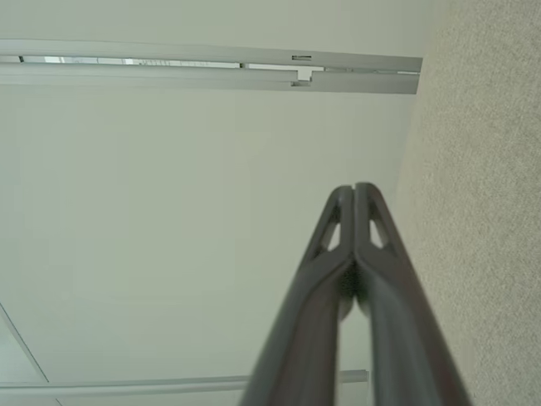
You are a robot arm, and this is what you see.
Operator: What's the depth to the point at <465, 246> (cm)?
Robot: 28
